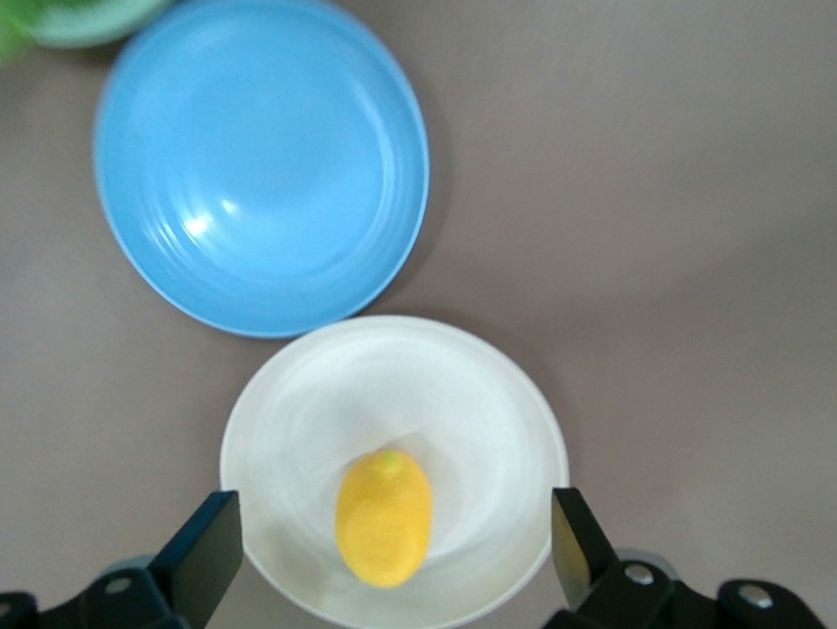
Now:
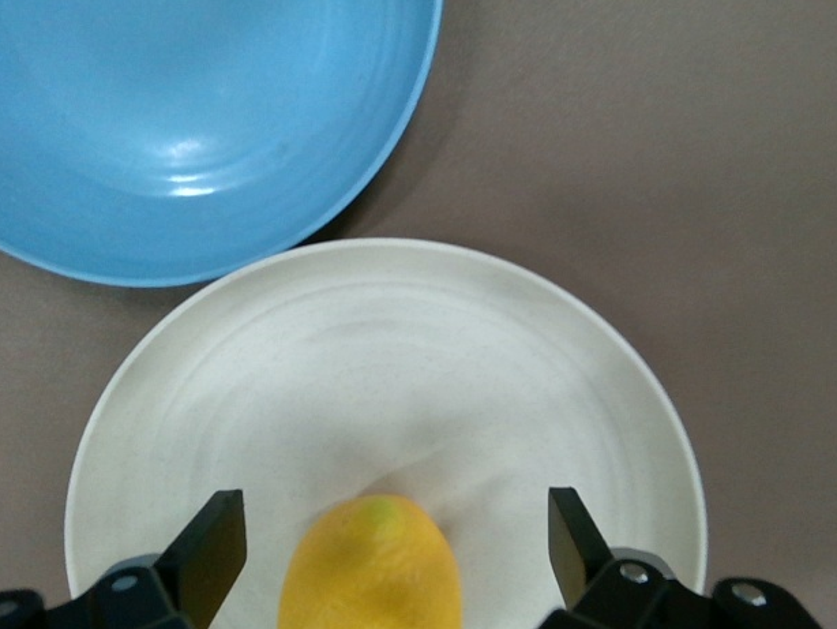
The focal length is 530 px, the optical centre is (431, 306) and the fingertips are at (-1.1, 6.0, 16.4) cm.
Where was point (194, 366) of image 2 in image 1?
[286, 377]
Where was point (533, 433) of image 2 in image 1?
[478, 418]
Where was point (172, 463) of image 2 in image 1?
[272, 428]
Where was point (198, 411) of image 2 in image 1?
[287, 401]
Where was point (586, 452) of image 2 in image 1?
[508, 430]
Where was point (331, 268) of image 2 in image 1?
[366, 327]
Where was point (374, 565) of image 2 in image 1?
[385, 485]
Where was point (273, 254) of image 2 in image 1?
[333, 322]
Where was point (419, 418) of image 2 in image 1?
[413, 408]
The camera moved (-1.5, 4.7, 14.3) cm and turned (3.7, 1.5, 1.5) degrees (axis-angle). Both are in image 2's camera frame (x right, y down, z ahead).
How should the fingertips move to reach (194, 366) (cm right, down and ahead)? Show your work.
In image 1: (286, 377)
Lens distortion: small
Corrected for the turn = (286, 377) rotated by (-3.7, -1.5, -1.5) degrees = (272, 417)
Parallax in x = 272 - 194 = 78 px
Pixels from centre = 272 - 431 = -159 px
Depth = (focal length * move right - pixels from centre * move ahead) / parallax = (530 * (-1.5) - (-159) * 14.3) / 78 = (-795 - (-2273.7)) / 78 = 1478.7 / 78 = 19.0 cm
Right of the camera = (x - centre x) * depth / focal length = (194 - 431) * 19.0 / 530 = -8.5 cm
Down from the camera = (y - centre y) * depth / focal length = (366 - 306) * 19.0 / 530 = 2.2 cm
From the fingertips = (right, down, depth) - fingertips = (-8.5, 2.2, 19.0) - (-1.1, 6.0, 16.4) = (-7.4, -3.8, 2.6) cm
Would the fingertips close on that exact spot? no
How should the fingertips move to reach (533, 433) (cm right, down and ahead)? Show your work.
In image 1: (478, 418)
Lens distortion: small
Corrected for the turn = (478, 418) rotated by (-3.7, -1.5, -1.5) degrees = (468, 453)
Parallax in x = 468 - 533 = -65 px
Pixels from centre = 468 - 431 = 37 px
Depth = (focal length * move right - pixels from centre * move ahead) / parallax = (530 * (-1.5) - 37 * 14.3) / (-65) = (-795 - 529.1) / (-65) = -1324.1 / (-65) = 20.4 cm
Right of the camera = (x - centre x) * depth / focal length = (533 - 431) * 20.4 / 530 = 3.9 cm
Down from the camera = (y - centre y) * depth / focal length = (433 - 306) * 20.4 / 530 = 4.9 cm
From the fingertips = (right, down, depth) - fingertips = (3.9, 4.9, 20.4) - (-1.1, 6.0, 16.4) = (5.0, -1.1, 4.0) cm
Would the fingertips close on that exact spot? no
